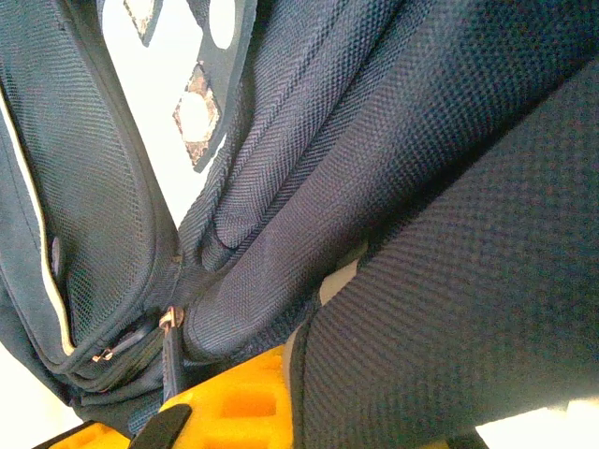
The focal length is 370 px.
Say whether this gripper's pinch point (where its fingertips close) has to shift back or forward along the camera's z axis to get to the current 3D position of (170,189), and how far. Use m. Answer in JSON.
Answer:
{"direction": "forward", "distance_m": 0.041}

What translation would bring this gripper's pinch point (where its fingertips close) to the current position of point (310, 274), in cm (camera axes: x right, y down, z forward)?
(0.1, -2.2, 0.3)

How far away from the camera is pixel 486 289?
0.051 meters

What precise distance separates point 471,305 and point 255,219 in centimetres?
6.8

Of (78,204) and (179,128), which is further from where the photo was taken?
(78,204)

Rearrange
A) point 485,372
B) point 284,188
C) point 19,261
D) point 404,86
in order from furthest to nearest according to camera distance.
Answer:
point 19,261
point 284,188
point 404,86
point 485,372

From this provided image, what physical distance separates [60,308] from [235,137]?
0.148 metres

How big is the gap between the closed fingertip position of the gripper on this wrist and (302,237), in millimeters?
32

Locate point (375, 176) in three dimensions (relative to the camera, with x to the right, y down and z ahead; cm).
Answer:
(1.6, -1.1, 7.9)

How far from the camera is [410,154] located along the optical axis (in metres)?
0.075

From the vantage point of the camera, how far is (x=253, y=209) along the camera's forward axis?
0.106 m

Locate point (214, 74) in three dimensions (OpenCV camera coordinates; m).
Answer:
(-0.025, -0.045, 0.108)

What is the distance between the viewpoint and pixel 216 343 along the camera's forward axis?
11.9cm

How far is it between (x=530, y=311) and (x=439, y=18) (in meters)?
0.051

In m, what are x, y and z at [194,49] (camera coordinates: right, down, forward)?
(-0.032, -0.055, 0.112)

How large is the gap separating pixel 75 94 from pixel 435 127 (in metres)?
0.157

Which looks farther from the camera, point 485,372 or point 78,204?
point 78,204

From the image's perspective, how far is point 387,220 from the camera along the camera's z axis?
8.7 cm

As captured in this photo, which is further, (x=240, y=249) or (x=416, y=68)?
(x=240, y=249)

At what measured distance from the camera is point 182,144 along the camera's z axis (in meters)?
0.124

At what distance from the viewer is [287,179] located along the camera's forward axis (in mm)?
100

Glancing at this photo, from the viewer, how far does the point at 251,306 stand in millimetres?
108

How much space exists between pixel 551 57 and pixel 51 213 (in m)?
0.214

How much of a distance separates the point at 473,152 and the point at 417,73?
19mm

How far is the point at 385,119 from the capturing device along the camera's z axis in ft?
0.249

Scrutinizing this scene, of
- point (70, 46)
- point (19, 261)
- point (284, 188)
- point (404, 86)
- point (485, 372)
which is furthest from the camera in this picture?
point (19, 261)

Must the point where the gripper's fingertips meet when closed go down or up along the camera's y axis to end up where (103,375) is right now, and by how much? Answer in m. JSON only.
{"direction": "down", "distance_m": 0.037}
